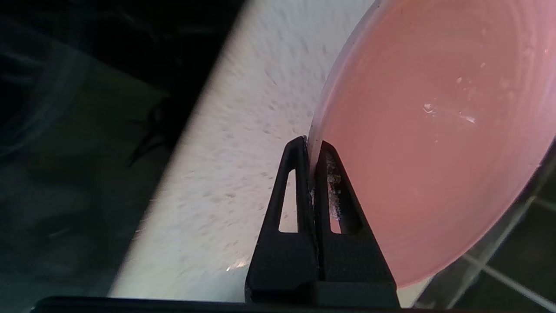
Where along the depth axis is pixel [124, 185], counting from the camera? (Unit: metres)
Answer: About 0.171 metres from the camera.
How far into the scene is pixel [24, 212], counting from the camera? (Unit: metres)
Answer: Looks like 0.158 metres.
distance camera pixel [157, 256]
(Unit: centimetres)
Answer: I'd say 19.6 centimetres.
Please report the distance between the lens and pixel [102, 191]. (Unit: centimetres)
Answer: Pixel [102, 191] sits about 16.8 centimetres away.
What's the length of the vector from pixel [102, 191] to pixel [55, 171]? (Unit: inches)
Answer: About 1.0 inches apart.
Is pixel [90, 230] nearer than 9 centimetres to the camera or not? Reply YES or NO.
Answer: NO
